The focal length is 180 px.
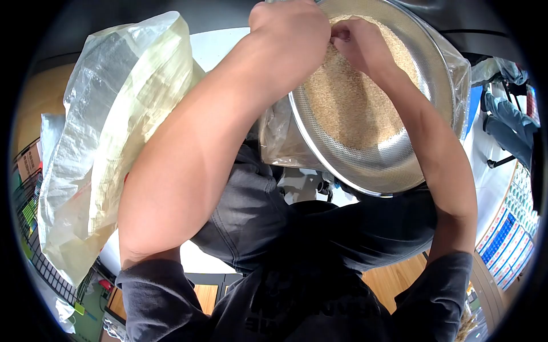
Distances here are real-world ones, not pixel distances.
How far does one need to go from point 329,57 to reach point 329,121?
0.406 feet

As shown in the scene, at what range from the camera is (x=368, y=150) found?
0.319m

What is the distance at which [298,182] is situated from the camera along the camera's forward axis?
28.24 inches

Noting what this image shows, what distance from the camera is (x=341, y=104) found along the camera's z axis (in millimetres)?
286

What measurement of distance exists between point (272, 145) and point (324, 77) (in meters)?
0.155

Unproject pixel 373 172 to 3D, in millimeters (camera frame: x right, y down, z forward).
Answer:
(187, 2, 305)

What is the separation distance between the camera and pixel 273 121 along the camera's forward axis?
29.6 cm

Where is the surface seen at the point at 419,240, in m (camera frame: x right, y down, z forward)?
(0.247, 0.120, 0.210)

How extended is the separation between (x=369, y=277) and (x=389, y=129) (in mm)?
893

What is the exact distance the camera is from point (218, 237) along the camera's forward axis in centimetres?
22.4

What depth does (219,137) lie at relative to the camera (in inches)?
4.38

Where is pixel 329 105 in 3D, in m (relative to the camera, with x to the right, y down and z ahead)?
(0.094, -0.118, 0.287)

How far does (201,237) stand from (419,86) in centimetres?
53.3

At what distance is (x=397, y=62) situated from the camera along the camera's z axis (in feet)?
0.816

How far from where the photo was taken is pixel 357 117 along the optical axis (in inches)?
11.63

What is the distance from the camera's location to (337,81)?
270 mm
